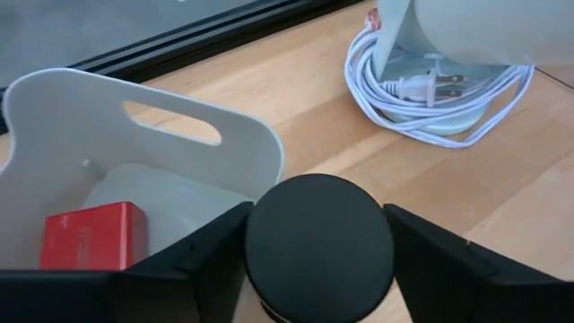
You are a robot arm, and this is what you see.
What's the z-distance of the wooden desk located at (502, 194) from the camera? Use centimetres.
20.8 cm
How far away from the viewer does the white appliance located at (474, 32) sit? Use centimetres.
15.0 cm
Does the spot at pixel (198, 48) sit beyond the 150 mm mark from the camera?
yep
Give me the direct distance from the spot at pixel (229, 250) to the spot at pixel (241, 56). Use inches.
9.1 in
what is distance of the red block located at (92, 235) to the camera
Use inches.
6.1 in
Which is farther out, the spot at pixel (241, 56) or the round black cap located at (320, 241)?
the spot at pixel (241, 56)
